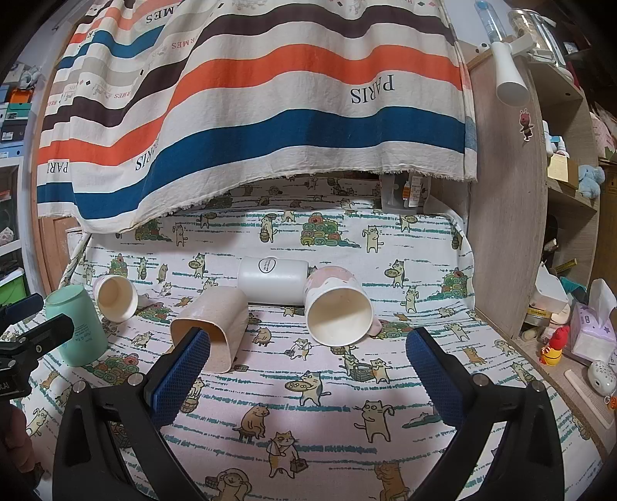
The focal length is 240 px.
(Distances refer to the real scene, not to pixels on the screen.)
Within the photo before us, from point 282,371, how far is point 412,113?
0.43 meters

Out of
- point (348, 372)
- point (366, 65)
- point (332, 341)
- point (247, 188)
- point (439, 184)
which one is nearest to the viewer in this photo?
point (348, 372)

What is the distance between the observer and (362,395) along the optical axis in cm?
20.6

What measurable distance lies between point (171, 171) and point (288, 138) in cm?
19.9

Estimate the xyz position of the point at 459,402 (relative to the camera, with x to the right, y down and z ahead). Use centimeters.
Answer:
(4.8, 4.5, 5.4)

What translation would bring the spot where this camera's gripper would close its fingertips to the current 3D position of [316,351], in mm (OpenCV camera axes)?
(8, 76, 148)

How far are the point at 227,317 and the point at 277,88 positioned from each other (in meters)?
0.36

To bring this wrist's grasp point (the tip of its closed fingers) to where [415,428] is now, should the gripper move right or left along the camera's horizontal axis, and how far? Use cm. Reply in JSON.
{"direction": "right", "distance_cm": 9.4}

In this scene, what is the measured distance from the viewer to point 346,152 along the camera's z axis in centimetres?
42.0

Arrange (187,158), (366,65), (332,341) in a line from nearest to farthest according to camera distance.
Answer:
(332,341)
(187,158)
(366,65)

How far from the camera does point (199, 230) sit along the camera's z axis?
0.45 m

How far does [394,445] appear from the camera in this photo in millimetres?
143

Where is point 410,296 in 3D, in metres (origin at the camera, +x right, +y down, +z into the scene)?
(0.193, 0.068, 0.417)

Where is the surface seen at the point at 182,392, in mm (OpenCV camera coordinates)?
(-49, 51, 72)

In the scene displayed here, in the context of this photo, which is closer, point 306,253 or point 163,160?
point 163,160

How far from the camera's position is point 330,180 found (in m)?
0.56

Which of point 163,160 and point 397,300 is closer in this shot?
point 163,160

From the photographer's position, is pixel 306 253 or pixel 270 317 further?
pixel 306 253

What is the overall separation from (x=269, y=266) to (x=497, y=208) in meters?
0.40

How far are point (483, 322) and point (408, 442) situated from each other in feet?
0.91

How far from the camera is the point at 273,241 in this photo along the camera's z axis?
447 mm

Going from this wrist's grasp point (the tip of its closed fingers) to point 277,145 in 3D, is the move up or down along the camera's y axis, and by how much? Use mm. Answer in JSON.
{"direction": "up", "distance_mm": 222}

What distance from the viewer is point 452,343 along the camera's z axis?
27.6 cm

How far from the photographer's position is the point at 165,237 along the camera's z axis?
45.1 cm

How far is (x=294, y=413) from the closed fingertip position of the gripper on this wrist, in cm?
11.6

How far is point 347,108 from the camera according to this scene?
391 millimetres

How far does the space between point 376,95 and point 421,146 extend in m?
0.13
